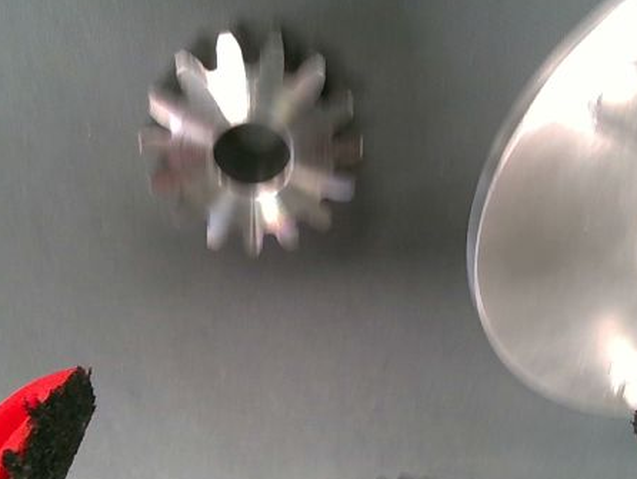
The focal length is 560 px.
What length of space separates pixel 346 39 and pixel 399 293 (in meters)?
0.068

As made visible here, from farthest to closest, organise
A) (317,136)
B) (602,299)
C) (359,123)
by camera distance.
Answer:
(602,299), (359,123), (317,136)

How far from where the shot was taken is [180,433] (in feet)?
0.573

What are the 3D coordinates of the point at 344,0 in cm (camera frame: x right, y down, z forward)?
(0.5, -4.8, 11.5)

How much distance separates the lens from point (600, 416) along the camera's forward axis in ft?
0.598

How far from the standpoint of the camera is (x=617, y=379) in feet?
0.538

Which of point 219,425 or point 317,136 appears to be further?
point 219,425

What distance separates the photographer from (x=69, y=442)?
8.5 cm

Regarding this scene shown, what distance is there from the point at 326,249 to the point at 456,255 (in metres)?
0.035

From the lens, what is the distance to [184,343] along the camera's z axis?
0.157 m

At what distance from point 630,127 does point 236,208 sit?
0.268 feet

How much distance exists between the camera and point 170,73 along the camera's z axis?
120 mm

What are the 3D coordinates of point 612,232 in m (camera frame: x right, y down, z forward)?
(0.073, -0.002, 0.138)

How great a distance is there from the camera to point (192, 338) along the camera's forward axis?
0.156 metres

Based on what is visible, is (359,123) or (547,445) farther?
(547,445)

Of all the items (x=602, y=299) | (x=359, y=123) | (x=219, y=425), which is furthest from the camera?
(x=219, y=425)

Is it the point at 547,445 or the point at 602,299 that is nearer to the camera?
the point at 602,299

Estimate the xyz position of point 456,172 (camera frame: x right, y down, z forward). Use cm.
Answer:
(3.3, -1.6, 13.5)

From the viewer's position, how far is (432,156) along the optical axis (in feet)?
0.437

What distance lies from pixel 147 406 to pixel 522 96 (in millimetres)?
136

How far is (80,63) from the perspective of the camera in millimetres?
118

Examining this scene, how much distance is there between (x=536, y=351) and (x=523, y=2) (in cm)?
9.2

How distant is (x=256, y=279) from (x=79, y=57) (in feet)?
0.218
